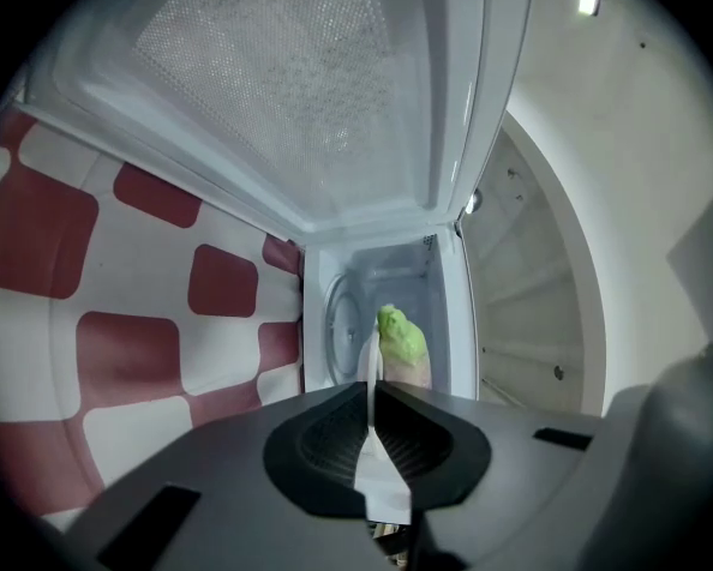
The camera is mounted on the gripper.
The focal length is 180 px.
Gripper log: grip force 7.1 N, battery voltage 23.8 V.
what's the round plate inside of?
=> the open microwave
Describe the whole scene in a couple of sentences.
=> Wide-angle gripper view of a white microwave with its door open, next to a red and white checkered surface. The dark gripper jaws hold something thin and white, with a lumpy light green thing just beyond them. A pale panel with a curved edge is on the other side.
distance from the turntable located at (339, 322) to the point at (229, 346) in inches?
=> 7.3
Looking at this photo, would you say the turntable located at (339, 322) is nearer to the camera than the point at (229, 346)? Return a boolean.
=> false
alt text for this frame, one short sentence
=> A gripper holds a pale item with a lumpy light green top at an open microwave.
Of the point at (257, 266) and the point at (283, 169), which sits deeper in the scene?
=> point at (257, 266)
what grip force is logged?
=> 7.1 N
